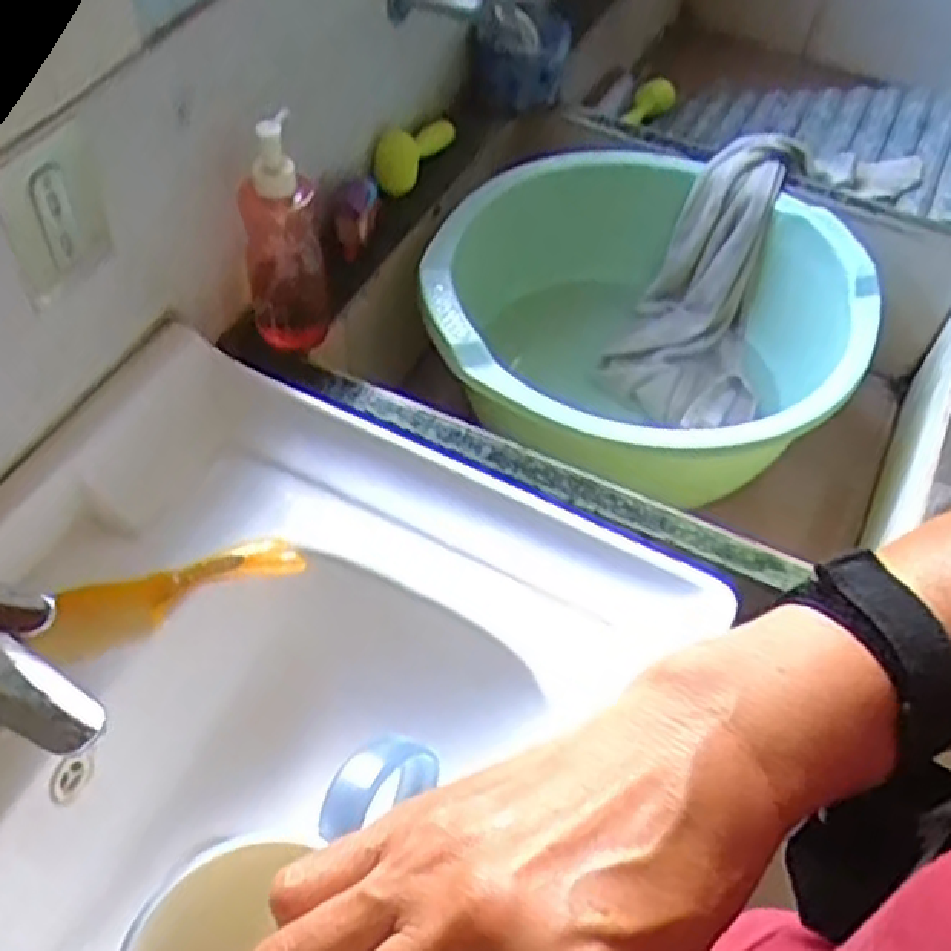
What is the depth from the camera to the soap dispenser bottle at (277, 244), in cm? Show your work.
Opposite edges: (269, 117), (295, 352)
Physical span parallel to the image plane ~ 18.0 cm
Apparent span = sqrt((295 - 269)**2 + (352 - 117)**2) = 236 px
Focal length ~ 1010 px
Depth = focal length * physical span / apparent span = 1010 * 18.0 / 236 = 77.0 cm
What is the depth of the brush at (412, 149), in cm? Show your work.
Opposite edges: (446, 118), (382, 192)
Physical span parallel to the image plane ~ 9.3 cm
Apparent span = sqrt((446 - 382)**2 + (192 - 118)**2) = 98 px
Depth = focal length * physical span / apparent span = 1010 * 9.3 / 98 = 95.8 cm
